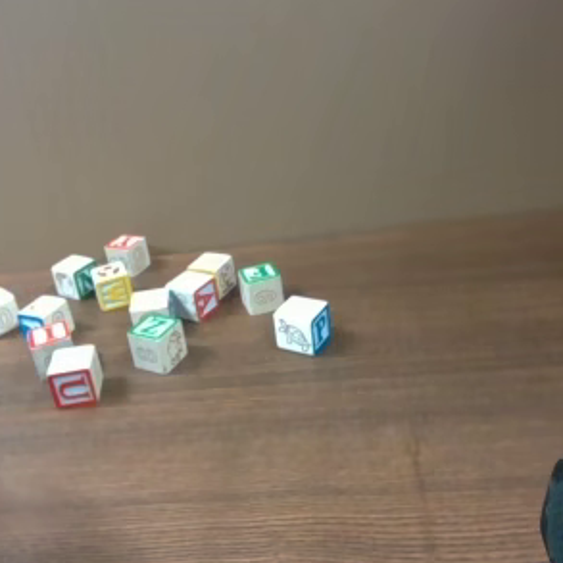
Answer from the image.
[INFO] the pale wooden cube near (158, 335) real width: 3.9 centimetres.
[INFO] the pale wooden cube near (158, 335) range from camera: 44.7 centimetres.
